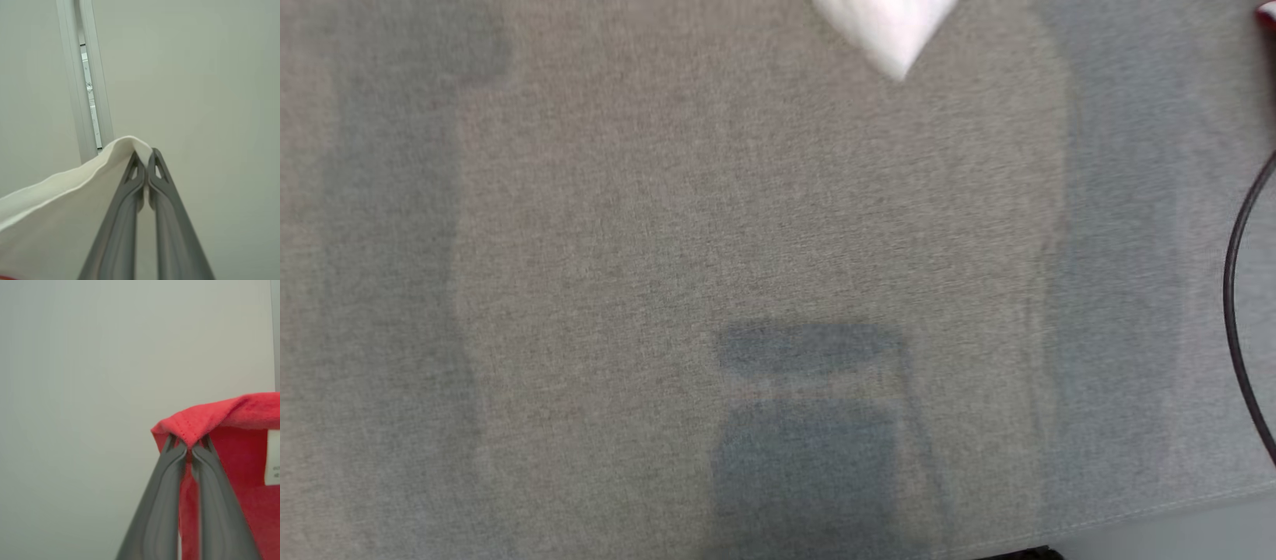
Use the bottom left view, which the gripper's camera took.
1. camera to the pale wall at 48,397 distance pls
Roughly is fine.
15 in, roughly.
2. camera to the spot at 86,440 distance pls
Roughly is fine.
16 in, roughly.
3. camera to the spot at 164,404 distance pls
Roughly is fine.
15 in, roughly.
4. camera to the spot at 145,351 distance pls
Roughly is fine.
14 in, roughly.
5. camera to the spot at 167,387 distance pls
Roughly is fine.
14 in, roughly.
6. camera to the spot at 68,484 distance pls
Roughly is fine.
17 in, roughly.
